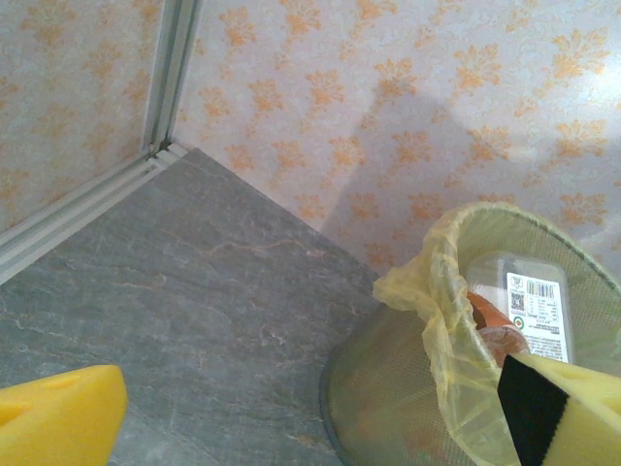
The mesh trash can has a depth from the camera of 0.33m.
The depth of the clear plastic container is 0.37m.
